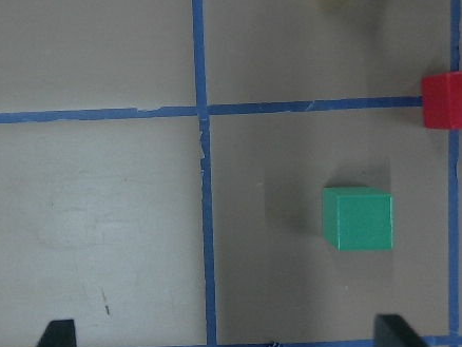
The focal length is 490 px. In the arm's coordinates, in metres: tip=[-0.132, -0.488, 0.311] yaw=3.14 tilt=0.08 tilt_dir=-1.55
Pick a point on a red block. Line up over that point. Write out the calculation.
Red block: pixel (458, 98)
Spot straight below the gripper: (199, 201)
Offset right in the image ~ 0.224 m
Offset up in the image ~ 0.091 m
Image right, in the arm's axes = (cos(yaw), sin(yaw)) = (cos(3.14), sin(3.14)) = (-1.000, 0.002)
Image up, in the arm's axes = (-sin(yaw), cos(yaw)) = (-0.002, -1.000)
Move = offset right * image right + offset up * image up = 0.224 * (-1.000, 0.002) + 0.091 * (-0.002, -1.000) = (-0.224, -0.091) m
New position = tip + move = (-0.132, -0.488) + (-0.224, -0.091) = (-0.356, -0.579) m
Length of the move = sqrt((-0.224)**2 + (-0.091)**2) = 0.242 m
Lined up before the move (within 0.02 m)? 0.242 >= 0.02, so no
